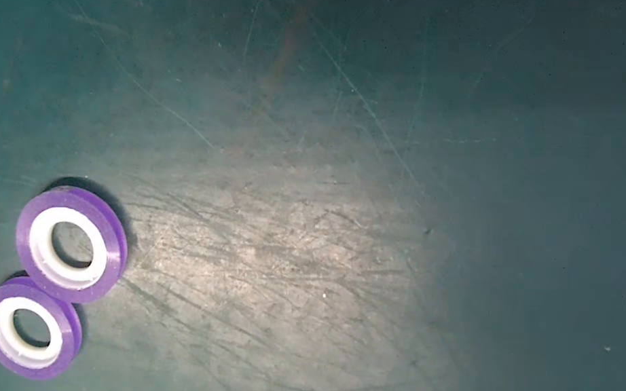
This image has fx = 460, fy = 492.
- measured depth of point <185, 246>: 20.7 cm
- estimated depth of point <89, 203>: 19.7 cm
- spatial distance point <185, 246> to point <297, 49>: 9.5 cm
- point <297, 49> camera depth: 18.6 cm
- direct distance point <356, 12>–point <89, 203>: 13.6 cm
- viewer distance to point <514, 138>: 19.4 cm
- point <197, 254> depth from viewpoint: 20.8 cm
